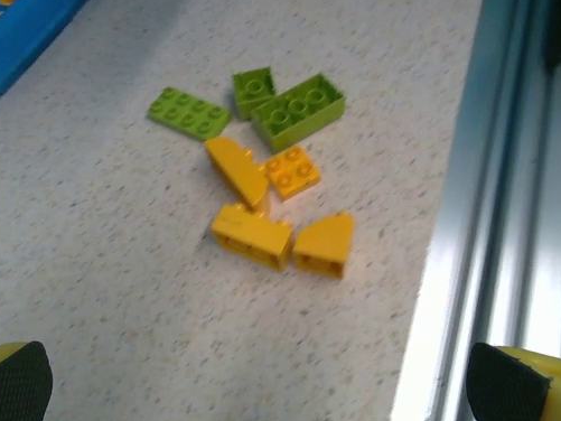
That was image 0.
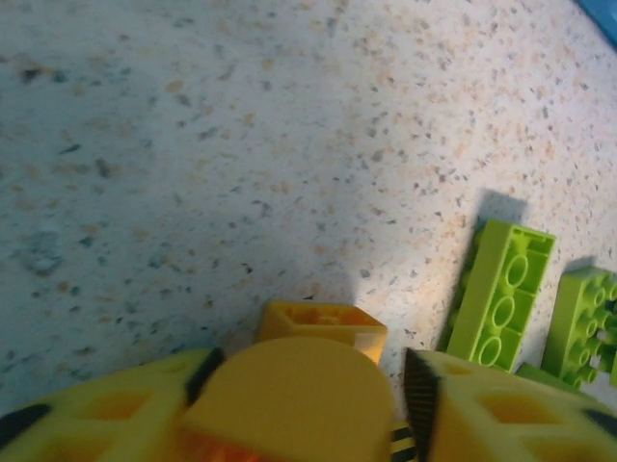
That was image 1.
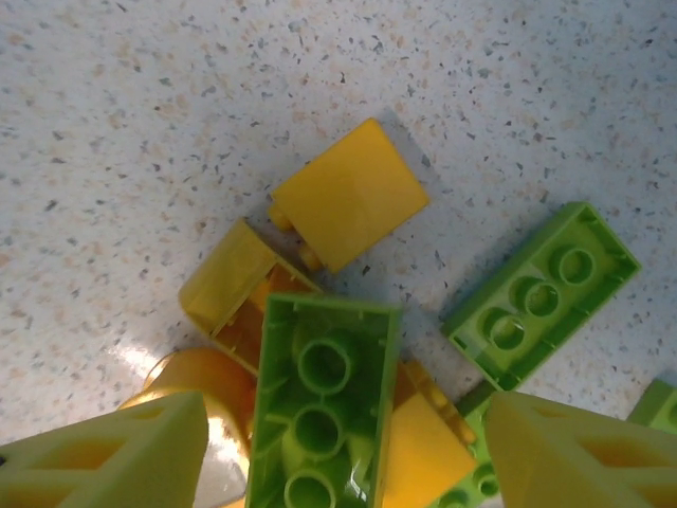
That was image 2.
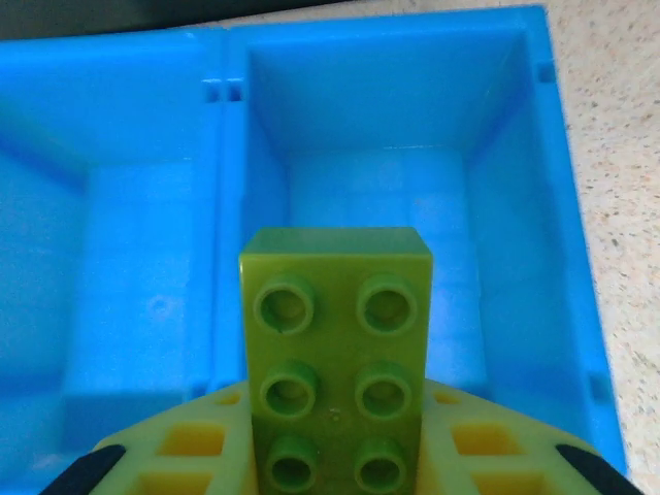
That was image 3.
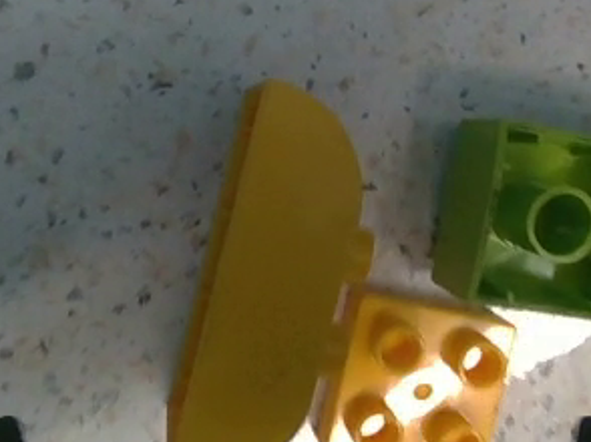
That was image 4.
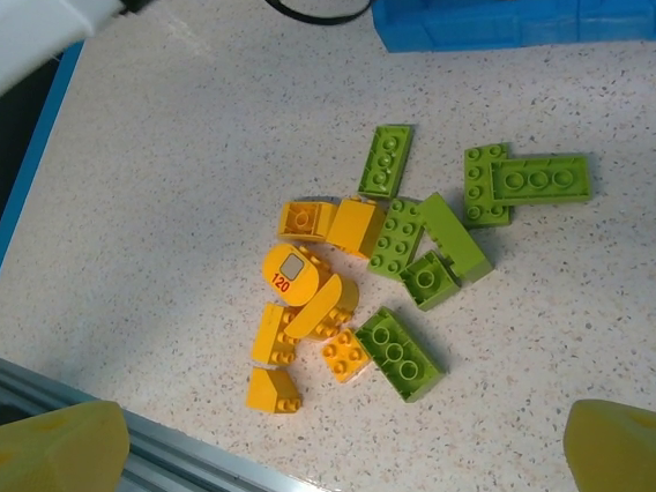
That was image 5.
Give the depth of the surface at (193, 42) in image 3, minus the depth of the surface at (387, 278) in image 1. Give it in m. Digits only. 0.076
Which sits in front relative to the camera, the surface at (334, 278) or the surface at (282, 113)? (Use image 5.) surface at (334, 278)
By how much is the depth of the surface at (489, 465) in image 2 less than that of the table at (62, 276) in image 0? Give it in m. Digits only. 0.148
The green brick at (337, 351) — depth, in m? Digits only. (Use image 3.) 0.065
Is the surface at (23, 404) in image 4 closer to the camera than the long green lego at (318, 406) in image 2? no
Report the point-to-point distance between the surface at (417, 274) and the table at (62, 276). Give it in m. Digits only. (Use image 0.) 0.240
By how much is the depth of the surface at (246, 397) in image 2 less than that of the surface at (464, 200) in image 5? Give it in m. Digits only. 0.227
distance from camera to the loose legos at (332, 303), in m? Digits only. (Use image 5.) 0.344
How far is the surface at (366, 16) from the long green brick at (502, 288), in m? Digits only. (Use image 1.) 0.102
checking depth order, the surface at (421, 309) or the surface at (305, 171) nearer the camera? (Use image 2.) surface at (305, 171)
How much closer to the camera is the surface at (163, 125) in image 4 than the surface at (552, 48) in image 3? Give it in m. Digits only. 0.042
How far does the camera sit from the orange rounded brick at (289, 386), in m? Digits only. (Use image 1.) 0.067
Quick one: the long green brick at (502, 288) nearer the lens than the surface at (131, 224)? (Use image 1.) no
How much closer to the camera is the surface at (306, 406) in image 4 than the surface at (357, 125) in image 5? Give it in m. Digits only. 0.303
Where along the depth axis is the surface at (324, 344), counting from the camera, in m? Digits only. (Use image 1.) 0.079
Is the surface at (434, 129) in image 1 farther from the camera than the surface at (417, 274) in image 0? no
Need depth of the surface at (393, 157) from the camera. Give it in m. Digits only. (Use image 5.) 0.384
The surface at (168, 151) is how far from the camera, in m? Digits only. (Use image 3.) 0.283
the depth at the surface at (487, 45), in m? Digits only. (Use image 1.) 0.118
